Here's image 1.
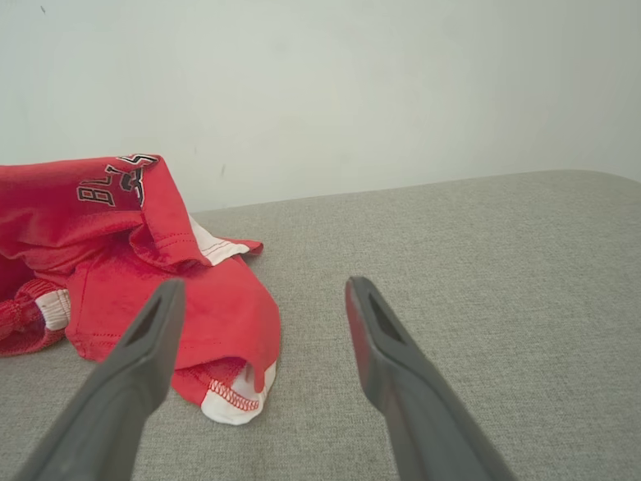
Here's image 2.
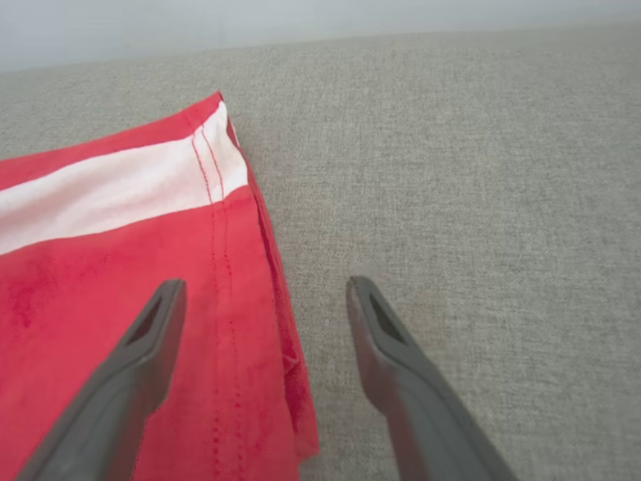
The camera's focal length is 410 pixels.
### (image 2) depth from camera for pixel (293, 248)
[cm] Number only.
14.9

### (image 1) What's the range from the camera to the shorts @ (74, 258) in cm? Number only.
24.8

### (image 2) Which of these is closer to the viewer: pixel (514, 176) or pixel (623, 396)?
pixel (623, 396)

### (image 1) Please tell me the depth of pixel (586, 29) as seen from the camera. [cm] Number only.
54.9

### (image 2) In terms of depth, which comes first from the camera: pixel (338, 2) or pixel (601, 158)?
pixel (601, 158)

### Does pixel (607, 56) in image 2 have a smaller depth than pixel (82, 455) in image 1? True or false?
False

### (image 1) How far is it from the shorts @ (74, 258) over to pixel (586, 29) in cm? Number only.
64.3

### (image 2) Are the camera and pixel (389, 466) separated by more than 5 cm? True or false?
True

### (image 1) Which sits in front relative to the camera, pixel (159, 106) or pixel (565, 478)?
pixel (565, 478)

